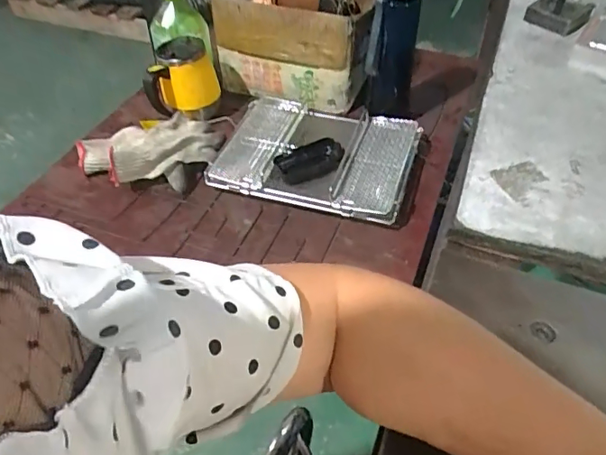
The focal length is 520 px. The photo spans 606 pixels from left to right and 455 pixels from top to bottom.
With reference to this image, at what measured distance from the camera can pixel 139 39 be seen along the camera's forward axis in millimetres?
2425

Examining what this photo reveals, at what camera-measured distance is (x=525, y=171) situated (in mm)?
485

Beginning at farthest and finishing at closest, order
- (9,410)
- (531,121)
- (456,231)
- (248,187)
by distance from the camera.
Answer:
1. (248,187)
2. (531,121)
3. (456,231)
4. (9,410)

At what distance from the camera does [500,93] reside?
57.7 cm

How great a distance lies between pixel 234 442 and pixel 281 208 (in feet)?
2.061

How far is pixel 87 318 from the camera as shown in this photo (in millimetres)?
203

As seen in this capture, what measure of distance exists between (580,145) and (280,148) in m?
0.475

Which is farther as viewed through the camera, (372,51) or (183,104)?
(183,104)

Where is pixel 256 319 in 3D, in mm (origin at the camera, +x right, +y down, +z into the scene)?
(-25, 49, 275)

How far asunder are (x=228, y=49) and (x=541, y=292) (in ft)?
2.866

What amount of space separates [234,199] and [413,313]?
1.891ft

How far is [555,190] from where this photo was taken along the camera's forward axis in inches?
18.21

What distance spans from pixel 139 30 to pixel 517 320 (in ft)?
8.018

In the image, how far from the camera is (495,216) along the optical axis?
1.425ft

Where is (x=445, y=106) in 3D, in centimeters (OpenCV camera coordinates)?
(28.3, -23.8, 101.9)

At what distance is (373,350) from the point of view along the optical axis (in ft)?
0.955

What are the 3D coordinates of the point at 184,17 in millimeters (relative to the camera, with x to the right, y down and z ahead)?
(-239, -423, 1038)

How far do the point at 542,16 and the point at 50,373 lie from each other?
71.8 cm

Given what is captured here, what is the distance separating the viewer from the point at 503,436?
245 millimetres

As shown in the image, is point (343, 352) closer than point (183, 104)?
Yes

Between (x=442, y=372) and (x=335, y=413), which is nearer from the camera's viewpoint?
(x=442, y=372)

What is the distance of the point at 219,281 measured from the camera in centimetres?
27.6

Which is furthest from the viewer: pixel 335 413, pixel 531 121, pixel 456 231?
pixel 335 413
